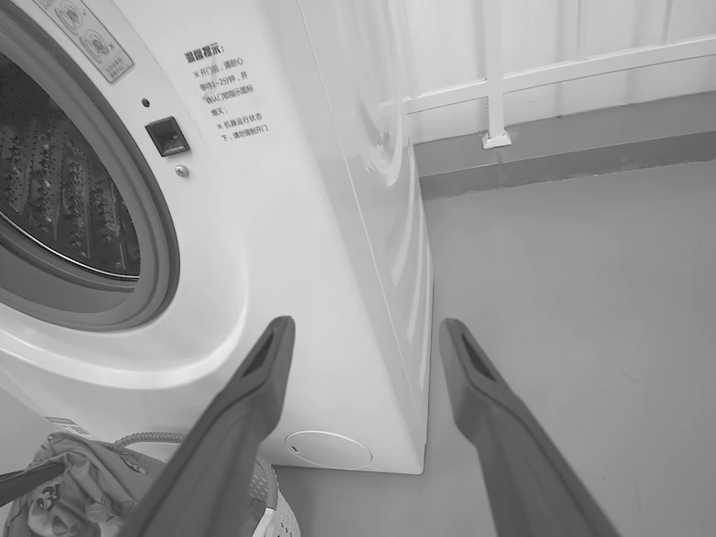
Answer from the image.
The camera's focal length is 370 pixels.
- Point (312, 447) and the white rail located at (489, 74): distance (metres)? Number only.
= 0.770
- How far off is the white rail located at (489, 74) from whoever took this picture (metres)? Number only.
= 0.757
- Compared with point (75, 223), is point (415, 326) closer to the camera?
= yes
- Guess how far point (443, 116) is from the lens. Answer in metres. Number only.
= 0.866
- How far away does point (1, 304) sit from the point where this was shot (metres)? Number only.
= 0.392
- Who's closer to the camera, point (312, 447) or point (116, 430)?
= point (312, 447)
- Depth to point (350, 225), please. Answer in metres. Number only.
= 0.232
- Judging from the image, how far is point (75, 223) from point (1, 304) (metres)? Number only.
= 0.168
